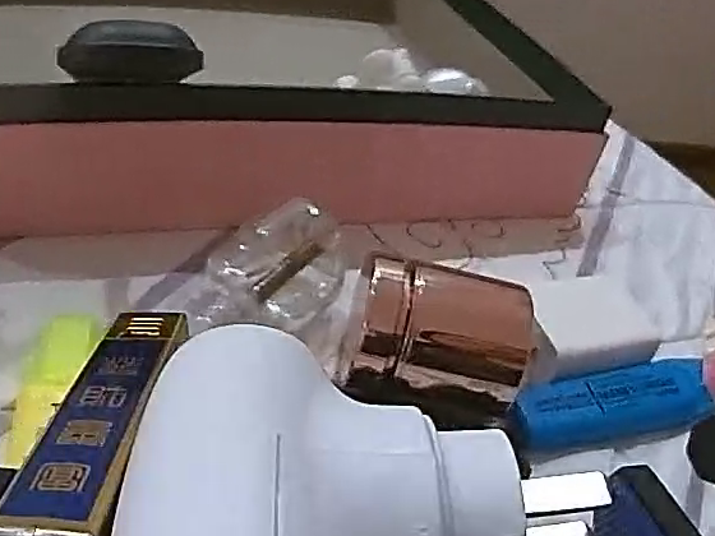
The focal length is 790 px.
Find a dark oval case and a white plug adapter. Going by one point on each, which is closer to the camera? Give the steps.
Dark oval case: at (127, 54), depth ~ 21.8 cm
White plug adapter: at (294, 520), depth ~ 8.8 cm
Comparison: 8.8 < 21.8
Closer: white plug adapter
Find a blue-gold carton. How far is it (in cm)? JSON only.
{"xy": [87, 443], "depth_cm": 10.5}
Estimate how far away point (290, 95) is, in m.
0.267
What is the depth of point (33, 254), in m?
0.257
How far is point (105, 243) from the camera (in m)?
0.271
